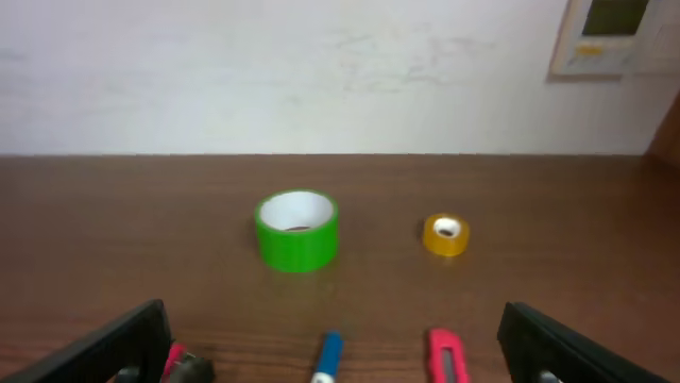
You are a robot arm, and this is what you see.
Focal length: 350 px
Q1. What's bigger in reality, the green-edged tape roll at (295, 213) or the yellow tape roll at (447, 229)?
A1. the green-edged tape roll

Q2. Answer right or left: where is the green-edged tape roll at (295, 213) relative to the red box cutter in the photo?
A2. left

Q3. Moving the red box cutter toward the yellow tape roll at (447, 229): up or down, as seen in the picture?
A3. up

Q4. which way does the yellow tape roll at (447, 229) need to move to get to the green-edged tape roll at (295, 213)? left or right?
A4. left

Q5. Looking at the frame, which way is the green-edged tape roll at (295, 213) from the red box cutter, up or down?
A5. up

